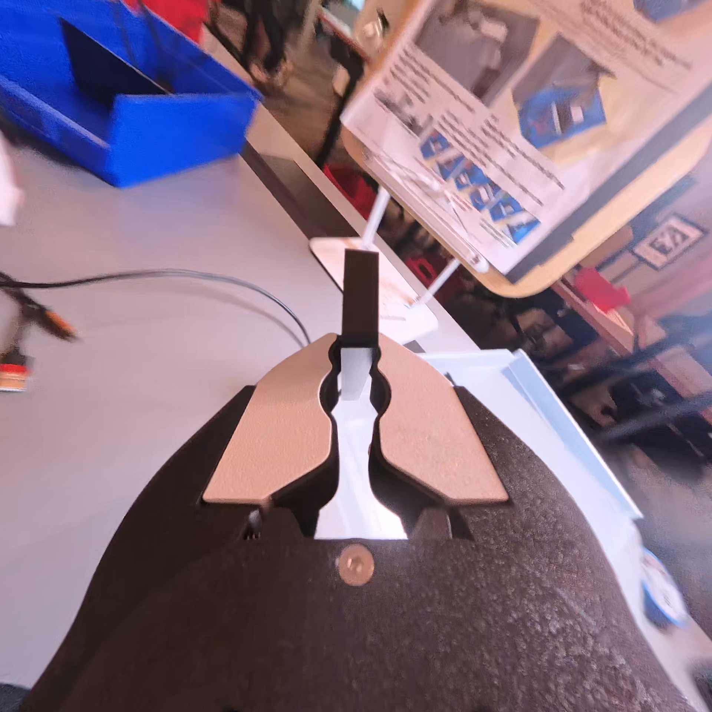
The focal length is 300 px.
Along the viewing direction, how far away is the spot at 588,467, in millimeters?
347 millimeters
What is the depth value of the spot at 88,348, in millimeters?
245 millimeters
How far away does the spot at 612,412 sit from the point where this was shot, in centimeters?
174.9 centimeters
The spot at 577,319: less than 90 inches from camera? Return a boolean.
True
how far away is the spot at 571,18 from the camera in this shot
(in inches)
11.3 inches
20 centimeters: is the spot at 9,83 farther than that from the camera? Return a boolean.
True
